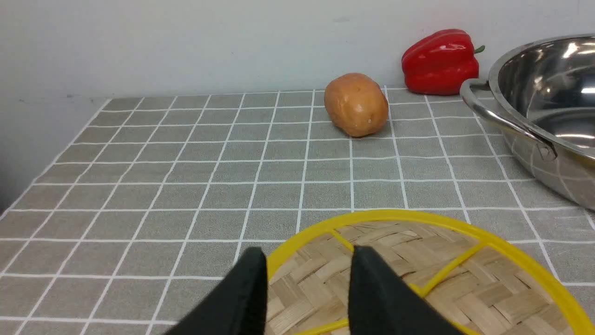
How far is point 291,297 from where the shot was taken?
0.27 m

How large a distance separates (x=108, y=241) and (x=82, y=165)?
140 mm

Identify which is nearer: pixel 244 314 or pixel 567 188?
pixel 244 314

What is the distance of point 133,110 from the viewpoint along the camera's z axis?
0.56m

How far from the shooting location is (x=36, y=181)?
44.3 cm

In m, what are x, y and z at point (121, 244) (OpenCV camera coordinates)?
(-0.151, 0.060, 0.357)

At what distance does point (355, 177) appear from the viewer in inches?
15.93

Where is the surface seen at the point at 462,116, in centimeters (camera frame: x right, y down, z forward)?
(18.5, -6.4, 47.9)

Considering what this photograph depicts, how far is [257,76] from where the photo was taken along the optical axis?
0.57 meters

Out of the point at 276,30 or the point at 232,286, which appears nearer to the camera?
the point at 232,286

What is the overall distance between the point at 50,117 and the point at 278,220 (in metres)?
0.46

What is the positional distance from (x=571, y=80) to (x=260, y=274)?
48.5 cm

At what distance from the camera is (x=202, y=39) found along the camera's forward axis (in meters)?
0.55

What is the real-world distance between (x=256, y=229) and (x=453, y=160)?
20.5 centimetres

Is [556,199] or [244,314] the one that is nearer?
[244,314]

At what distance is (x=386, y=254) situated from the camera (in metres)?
0.28

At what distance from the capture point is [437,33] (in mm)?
510

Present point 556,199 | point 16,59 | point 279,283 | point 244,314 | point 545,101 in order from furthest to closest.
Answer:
point 16,59 > point 545,101 > point 556,199 > point 279,283 > point 244,314

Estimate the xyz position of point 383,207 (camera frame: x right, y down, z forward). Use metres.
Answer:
(0.073, 0.030, 0.367)

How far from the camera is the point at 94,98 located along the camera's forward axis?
0.60m

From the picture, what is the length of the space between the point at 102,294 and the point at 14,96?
44.2cm

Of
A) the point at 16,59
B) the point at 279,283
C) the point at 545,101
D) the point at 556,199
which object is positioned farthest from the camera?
the point at 16,59

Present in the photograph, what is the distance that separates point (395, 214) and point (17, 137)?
608 mm
